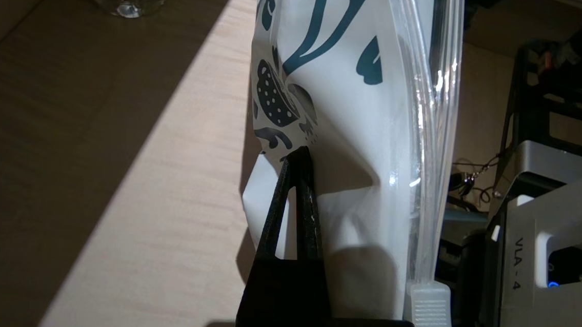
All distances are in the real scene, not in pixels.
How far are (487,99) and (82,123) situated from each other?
142.7cm

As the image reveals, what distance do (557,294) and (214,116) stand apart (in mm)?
357

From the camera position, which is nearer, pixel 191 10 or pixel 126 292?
pixel 126 292

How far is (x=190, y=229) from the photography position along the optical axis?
0.720ft

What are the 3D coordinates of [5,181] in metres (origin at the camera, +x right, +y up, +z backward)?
(-0.192, -0.012, -0.216)

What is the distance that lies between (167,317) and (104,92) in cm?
17.6

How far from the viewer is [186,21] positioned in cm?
29.9

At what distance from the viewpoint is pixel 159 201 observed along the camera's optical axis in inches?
8.85

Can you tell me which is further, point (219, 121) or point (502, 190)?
point (502, 190)

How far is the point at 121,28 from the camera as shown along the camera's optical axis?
11.24 inches

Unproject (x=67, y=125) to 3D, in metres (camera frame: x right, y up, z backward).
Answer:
(-0.165, 0.028, -0.240)

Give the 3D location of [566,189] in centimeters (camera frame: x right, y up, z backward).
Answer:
(28.9, -2.7, -35.4)

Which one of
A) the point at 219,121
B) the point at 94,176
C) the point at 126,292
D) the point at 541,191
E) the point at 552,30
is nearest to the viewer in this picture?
the point at 126,292

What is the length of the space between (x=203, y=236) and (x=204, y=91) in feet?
0.389

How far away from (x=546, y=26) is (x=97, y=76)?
154.7 cm

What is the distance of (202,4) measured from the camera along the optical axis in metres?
0.311

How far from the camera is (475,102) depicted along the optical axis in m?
1.302

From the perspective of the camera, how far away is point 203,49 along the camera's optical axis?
288mm

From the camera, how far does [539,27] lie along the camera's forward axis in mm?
1269

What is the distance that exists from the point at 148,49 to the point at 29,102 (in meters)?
0.098

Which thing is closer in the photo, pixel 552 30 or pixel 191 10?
pixel 191 10

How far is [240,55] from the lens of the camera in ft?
0.952

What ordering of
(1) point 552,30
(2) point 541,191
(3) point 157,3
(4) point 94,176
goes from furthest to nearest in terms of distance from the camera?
(1) point 552,30
(2) point 541,191
(3) point 157,3
(4) point 94,176
